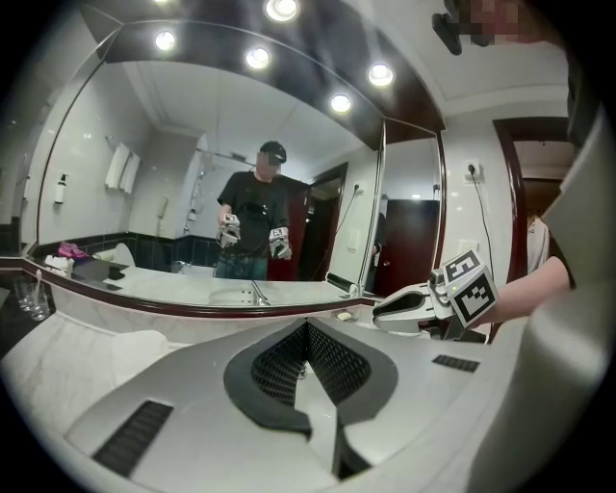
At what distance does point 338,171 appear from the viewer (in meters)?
1.403

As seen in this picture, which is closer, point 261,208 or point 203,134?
point 261,208

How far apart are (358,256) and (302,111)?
49.79 inches

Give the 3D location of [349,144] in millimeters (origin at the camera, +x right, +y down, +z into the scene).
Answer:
(450, -1013, 1264)

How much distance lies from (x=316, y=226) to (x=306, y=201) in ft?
1.238

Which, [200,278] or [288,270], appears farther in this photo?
[288,270]

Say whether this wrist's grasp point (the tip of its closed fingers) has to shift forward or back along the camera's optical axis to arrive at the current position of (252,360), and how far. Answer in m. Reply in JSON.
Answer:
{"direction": "back", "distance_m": 0.055}

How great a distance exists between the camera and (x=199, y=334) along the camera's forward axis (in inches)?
12.31

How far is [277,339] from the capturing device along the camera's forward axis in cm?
7.6

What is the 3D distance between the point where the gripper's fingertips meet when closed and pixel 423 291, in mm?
221

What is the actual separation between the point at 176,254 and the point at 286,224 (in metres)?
1.499

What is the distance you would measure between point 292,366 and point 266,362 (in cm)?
3.0

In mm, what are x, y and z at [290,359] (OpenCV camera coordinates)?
(-10, 76, 81)

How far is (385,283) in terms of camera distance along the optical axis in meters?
1.788

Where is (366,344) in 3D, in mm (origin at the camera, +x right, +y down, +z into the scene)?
(33, 55, 67)

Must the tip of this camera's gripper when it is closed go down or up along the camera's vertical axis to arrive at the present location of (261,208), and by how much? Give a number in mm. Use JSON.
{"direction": "up", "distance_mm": 315}

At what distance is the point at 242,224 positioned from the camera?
953 millimetres

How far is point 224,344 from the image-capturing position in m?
0.067

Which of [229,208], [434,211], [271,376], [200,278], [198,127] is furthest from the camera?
[434,211]

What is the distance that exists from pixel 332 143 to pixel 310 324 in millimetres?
1677

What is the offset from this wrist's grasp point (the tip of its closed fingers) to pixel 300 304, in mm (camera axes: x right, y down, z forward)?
(-24, 156, 373)

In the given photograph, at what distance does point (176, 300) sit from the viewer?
47.8cm

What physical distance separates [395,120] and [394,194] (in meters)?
1.428

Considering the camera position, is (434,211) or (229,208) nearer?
(229,208)

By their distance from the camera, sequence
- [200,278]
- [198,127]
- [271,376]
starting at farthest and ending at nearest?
[198,127] > [200,278] > [271,376]

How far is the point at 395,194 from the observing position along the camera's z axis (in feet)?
5.981

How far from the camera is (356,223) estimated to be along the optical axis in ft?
3.623
